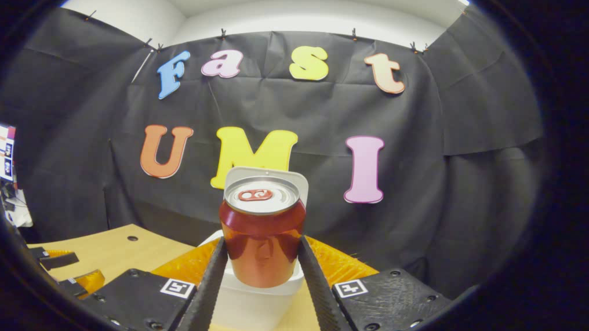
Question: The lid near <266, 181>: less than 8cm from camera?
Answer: No.

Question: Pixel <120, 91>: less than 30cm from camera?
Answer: No.

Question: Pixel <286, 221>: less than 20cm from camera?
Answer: Yes.

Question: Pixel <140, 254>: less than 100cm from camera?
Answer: Yes.

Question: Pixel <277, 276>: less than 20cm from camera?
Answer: Yes.

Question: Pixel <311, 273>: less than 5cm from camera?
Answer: No.

